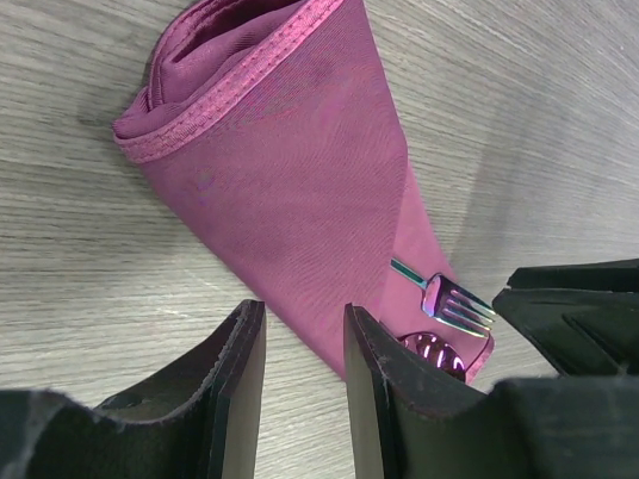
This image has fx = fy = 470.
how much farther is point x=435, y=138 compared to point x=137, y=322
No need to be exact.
around 3 inches
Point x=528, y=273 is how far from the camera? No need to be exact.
around 11 inches
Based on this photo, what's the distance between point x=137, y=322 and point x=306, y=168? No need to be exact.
around 3 inches
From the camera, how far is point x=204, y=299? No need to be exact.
around 7 inches
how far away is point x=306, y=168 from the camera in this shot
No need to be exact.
around 6 inches
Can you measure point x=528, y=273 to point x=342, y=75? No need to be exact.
around 7 inches
